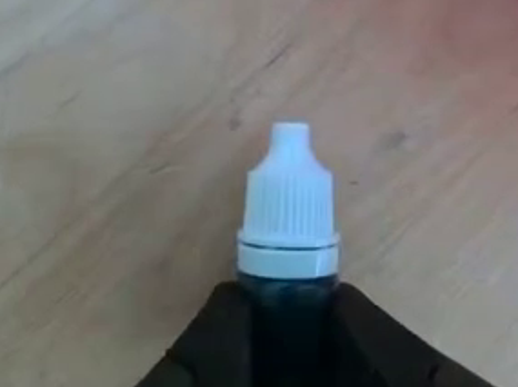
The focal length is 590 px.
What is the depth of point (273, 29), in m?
0.107
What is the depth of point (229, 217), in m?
0.109
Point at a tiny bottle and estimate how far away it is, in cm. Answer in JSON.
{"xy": [288, 238], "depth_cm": 9.6}
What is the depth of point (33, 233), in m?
0.102
